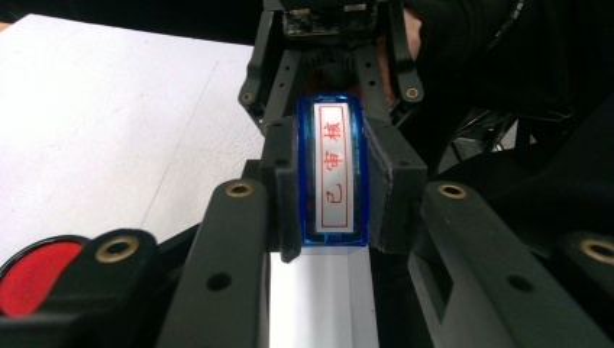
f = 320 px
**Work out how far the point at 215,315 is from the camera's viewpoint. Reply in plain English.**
From the look of it, the point at 215,315 is 4.8 cm from the camera.

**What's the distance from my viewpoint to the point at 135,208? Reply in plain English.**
The camera is separated from the point at 135,208 by 28.0 cm.

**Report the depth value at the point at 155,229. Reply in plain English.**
Seen from the camera, the point at 155,229 lies at a depth of 26.8 cm.

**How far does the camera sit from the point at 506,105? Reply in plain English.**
The depth of the point at 506,105 is 34.3 cm.

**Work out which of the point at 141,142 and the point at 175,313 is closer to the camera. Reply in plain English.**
In this photo, of the point at 141,142 and the point at 175,313, the one closer to the camera is the point at 175,313.

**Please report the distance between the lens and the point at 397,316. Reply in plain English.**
The point at 397,316 sits 24.6 cm from the camera.

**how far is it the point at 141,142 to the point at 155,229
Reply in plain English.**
Taking depth into account, the point at 141,142 and the point at 155,229 are 11.4 cm apart.

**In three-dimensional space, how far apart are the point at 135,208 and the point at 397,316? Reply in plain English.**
The distance separating the point at 135,208 and the point at 397,316 is roughly 24.2 cm.

